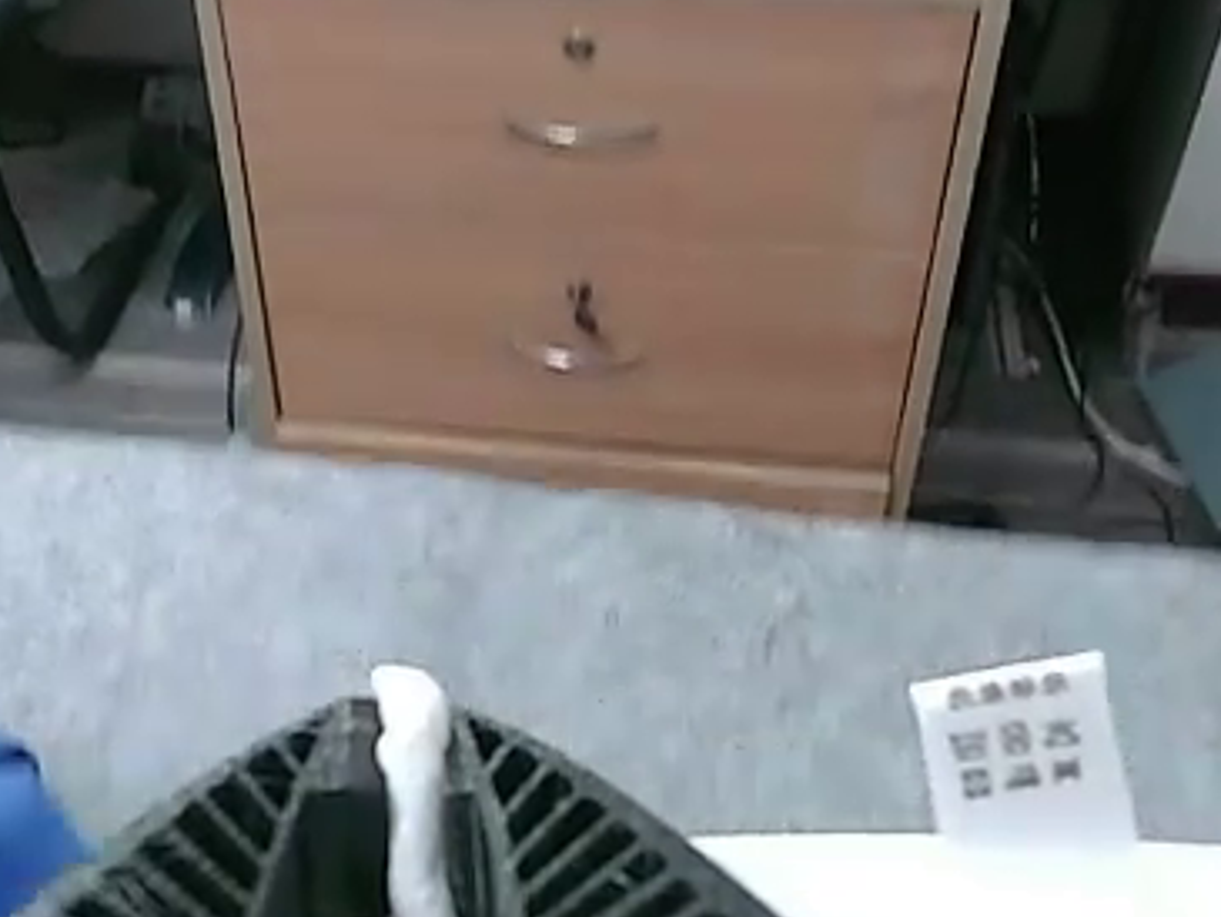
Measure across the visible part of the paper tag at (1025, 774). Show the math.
Actual size ≈ 1.7 cm
Edge pixels: (1004, 667), (1039, 841)
Apparent size = √((1039 - 1004)² + (841 - 667)²) = 177 px
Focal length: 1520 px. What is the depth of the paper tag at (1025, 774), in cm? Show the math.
Depth = focal length × actual size / apparent size = 1520 × 1.7 / 177 = 14.6 cm
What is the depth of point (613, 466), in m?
1.30
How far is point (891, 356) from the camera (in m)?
1.17
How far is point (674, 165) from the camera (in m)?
1.12
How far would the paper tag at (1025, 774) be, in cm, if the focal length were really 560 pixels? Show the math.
Depth = focal length × actual size / apparent size = 560 × 1.7 / 177 = 5.4 cm
